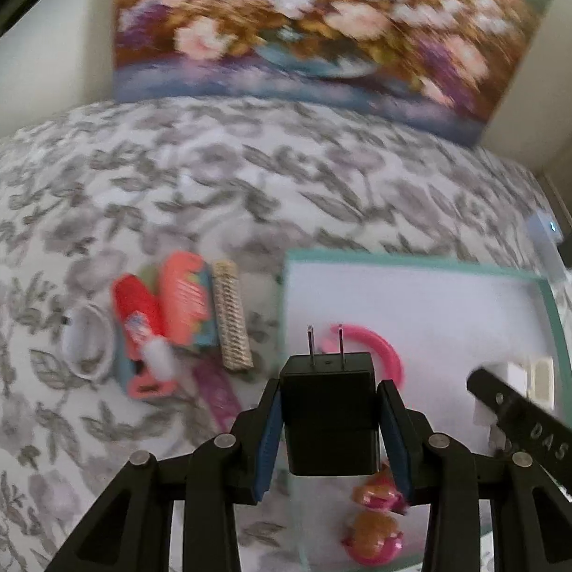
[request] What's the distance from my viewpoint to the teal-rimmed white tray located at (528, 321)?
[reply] About 26.6 centimetres.
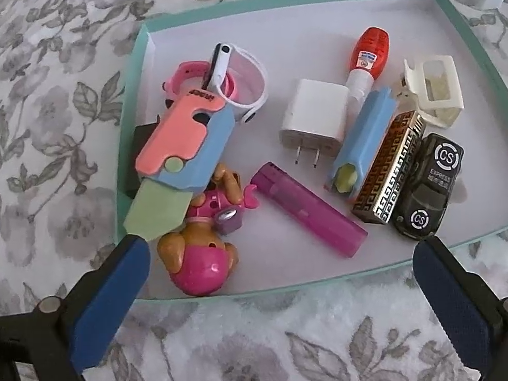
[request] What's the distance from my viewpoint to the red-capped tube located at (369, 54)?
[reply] About 23.4 centimetres.
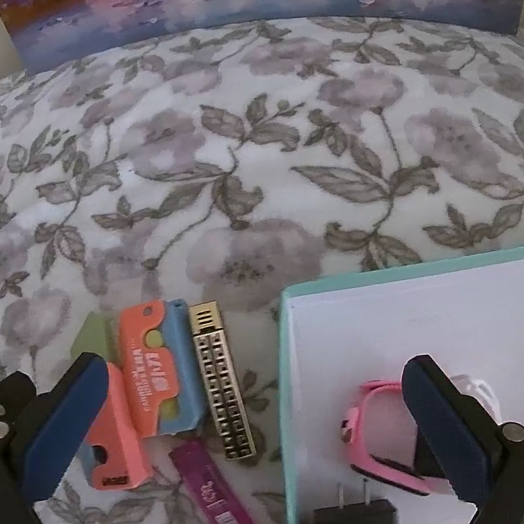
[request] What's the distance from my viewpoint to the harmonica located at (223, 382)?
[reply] About 16.1 centimetres.
